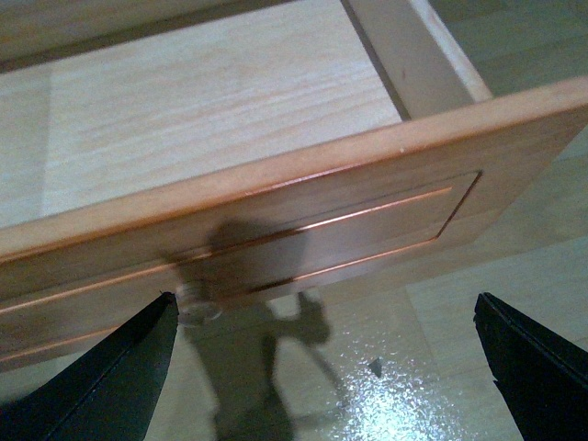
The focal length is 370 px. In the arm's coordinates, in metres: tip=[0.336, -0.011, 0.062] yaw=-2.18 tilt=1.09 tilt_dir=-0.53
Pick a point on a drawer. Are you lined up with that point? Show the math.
Drawer: pixel (352, 172)
Spot straight below the gripper: (346, 422)
Offset right in the picture ≈ 0.010 m
Offset up in the picture ≈ 0.043 m
Picture right, in the arm's axes = (cos(yaw), sin(yaw)) = (cos(-2.18), sin(-2.18)) = (-0.572, -0.820)
Picture up, in the arm's axes = (-sin(yaw), cos(yaw)) = (0.820, -0.572)
Move = offset right * picture right + offset up * picture up = 0.010 * (-0.572, -0.820) + 0.043 * (0.820, -0.572) = (0.030, -0.033) m
New position = tip + move = (0.336, -0.011) + (0.030, -0.033) = (0.366, -0.044) m
Length of the move = sqrt(0.030^2 + (-0.033)^2) = 0.045 m
Lined up (within 0.02 m)? 0.045 >= 0.02, so no
